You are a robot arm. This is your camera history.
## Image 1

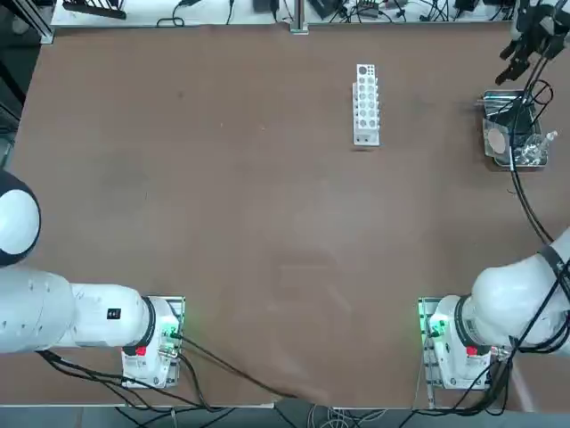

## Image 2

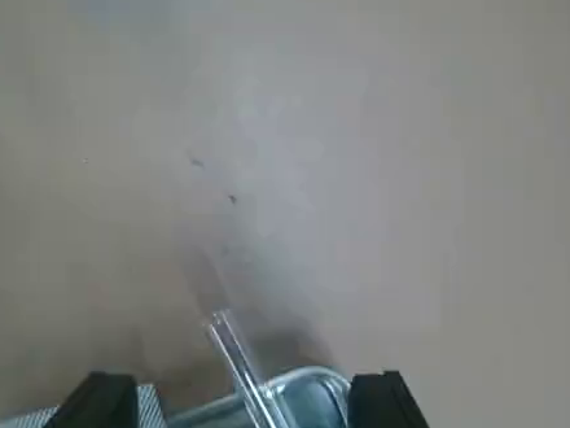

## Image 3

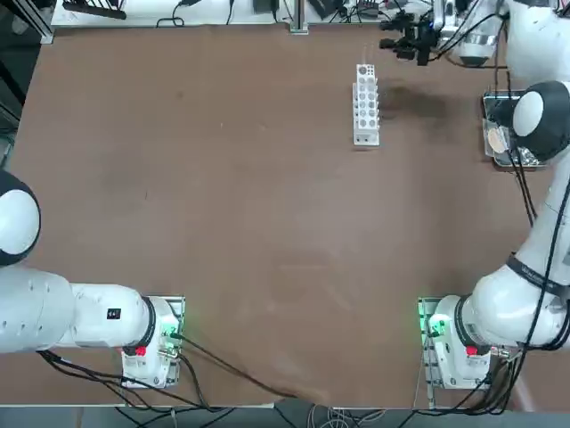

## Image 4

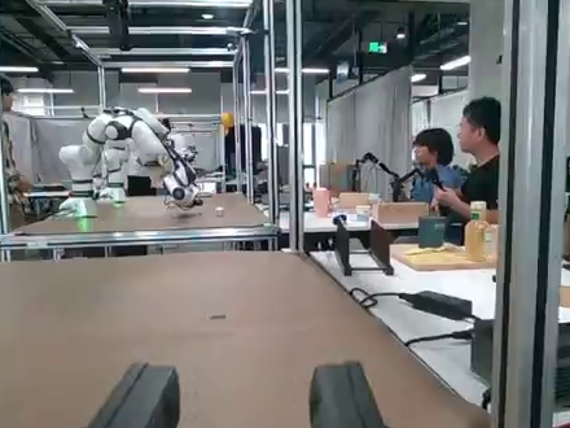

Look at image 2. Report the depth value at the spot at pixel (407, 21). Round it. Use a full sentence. The z-distance from the camera to the spot at pixel (407, 21) is 34 centimeters.
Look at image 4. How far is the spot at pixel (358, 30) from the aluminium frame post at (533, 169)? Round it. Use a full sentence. The 3D distance between the spot at pixel (358, 30) and the aluminium frame post at (533, 169) comes to 642 centimeters.
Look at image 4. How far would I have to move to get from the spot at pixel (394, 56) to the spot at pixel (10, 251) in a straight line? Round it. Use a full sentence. The straight-line distance between the spot at pixel (394, 56) and the spot at pixel (10, 251) is 561 centimeters.
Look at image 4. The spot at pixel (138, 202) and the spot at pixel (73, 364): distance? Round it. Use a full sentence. The spot at pixel (138, 202) and the spot at pixel (73, 364) are 318 centimeters apart.
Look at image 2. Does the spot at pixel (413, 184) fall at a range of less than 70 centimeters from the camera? Yes.
